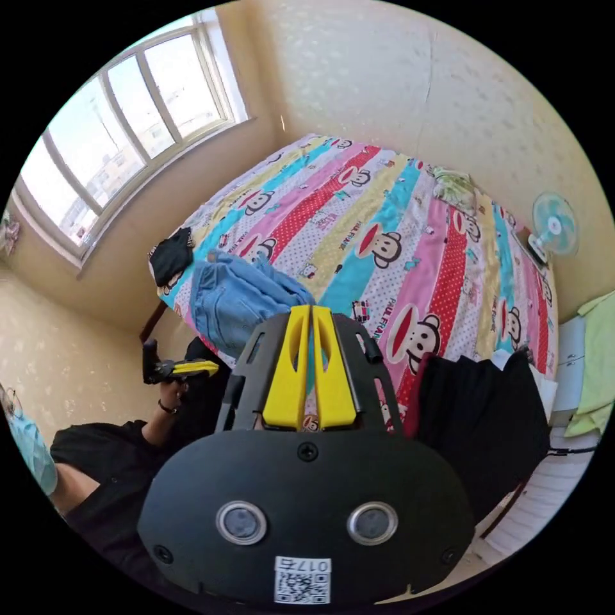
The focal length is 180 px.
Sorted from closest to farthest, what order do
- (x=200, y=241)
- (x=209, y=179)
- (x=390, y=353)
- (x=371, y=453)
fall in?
(x=371, y=453), (x=390, y=353), (x=200, y=241), (x=209, y=179)

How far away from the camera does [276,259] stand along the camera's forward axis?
63.0cm

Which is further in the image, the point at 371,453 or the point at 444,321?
the point at 444,321

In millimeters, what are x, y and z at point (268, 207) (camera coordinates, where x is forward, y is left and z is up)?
(759, 179, 506)

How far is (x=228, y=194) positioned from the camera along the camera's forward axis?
854 mm

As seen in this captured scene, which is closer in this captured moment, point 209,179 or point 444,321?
point 444,321

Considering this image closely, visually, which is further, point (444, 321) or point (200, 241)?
point (200, 241)

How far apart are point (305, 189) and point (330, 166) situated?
31.7 centimetres

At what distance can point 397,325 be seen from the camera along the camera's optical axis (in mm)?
500

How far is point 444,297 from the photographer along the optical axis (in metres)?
0.497

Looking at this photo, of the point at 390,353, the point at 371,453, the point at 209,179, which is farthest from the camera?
the point at 209,179

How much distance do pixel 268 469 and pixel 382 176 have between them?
118.3 centimetres

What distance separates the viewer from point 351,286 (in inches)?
22.25

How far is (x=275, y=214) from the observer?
2.405ft

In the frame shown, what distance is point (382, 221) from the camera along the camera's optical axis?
2.118 feet

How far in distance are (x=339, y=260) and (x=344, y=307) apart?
7.08 inches

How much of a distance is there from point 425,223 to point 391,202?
184mm

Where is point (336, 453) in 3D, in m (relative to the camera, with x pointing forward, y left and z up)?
(0.043, -0.009, -0.042)

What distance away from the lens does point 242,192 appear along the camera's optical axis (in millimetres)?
845

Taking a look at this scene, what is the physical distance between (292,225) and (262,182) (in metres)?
0.479

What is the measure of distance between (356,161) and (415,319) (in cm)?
103.9

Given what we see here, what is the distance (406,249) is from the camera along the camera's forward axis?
0.593m

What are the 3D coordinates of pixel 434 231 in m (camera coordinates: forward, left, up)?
(0.605, -0.554, 0.353)
